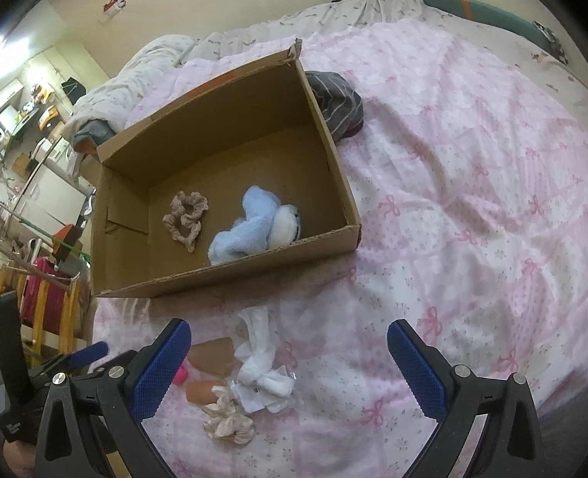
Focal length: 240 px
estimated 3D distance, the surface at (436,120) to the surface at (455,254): 20 centimetres
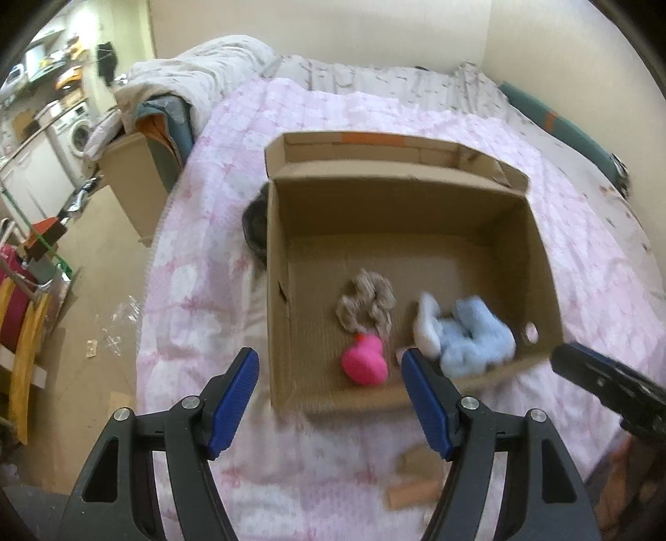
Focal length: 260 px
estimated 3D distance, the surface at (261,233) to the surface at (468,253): 27 centimetres
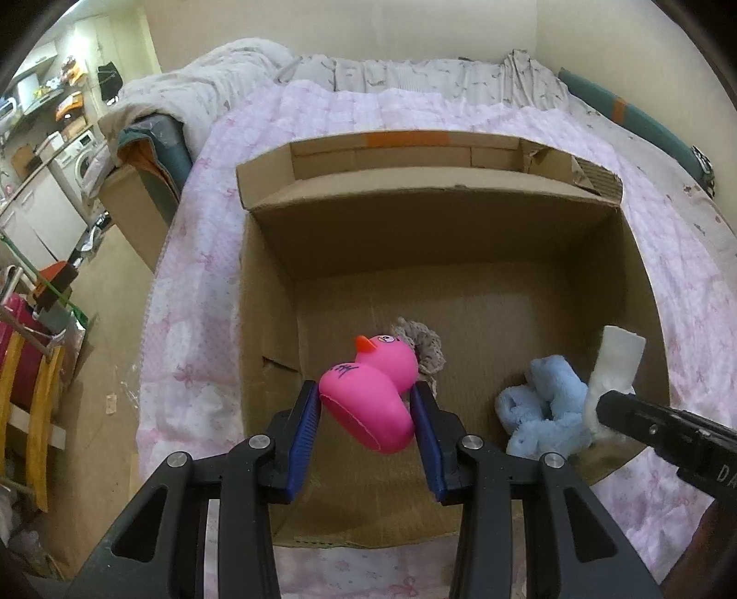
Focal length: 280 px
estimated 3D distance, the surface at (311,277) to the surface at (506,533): 23 centimetres
